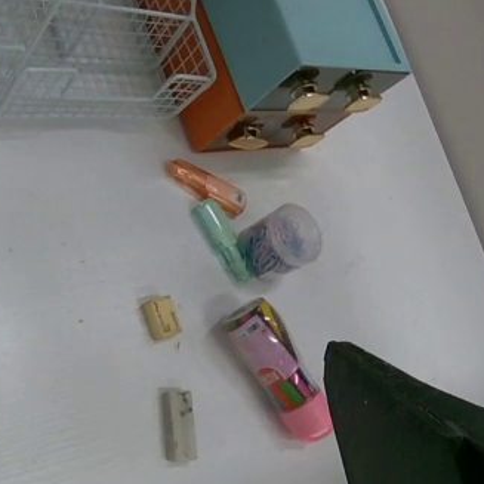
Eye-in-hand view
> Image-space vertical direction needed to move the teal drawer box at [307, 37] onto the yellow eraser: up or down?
down
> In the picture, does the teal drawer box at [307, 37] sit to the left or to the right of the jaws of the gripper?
right
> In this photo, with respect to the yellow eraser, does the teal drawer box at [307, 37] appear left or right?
right
